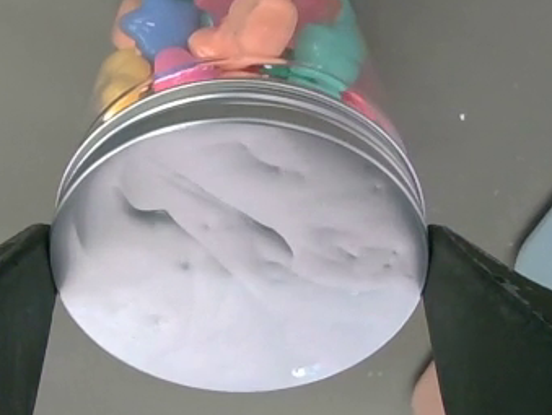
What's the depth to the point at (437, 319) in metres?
Around 0.137 metres
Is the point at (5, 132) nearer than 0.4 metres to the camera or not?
Yes
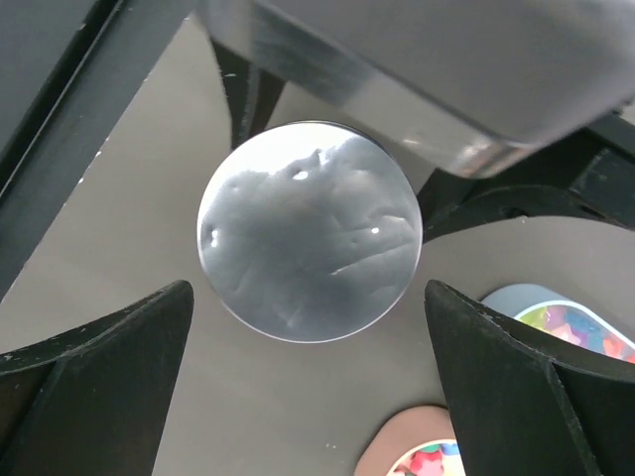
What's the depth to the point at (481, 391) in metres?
Around 0.099 metres
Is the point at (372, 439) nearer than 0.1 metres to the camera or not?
No
